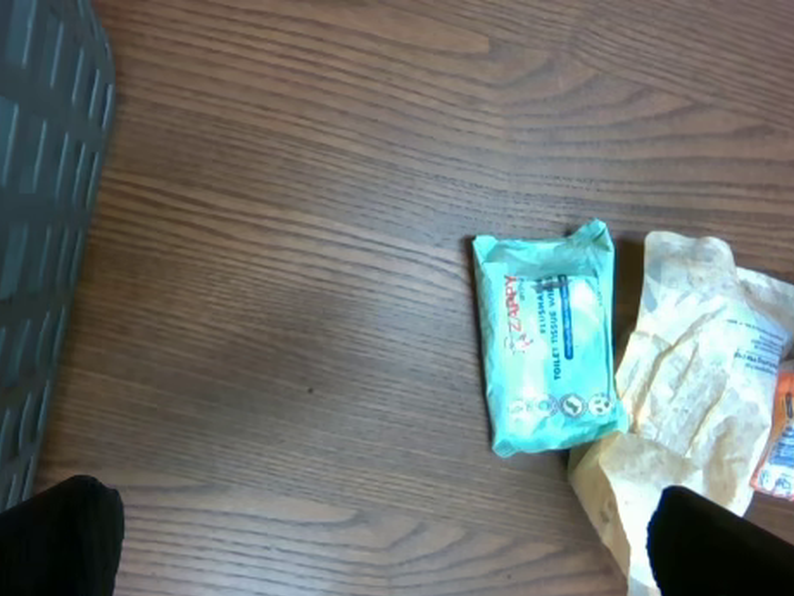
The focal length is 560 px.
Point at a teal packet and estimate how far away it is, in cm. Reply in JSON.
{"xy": [544, 278], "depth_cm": 30.6}
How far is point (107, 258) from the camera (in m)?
0.304
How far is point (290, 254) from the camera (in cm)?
31.5
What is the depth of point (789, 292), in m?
0.337
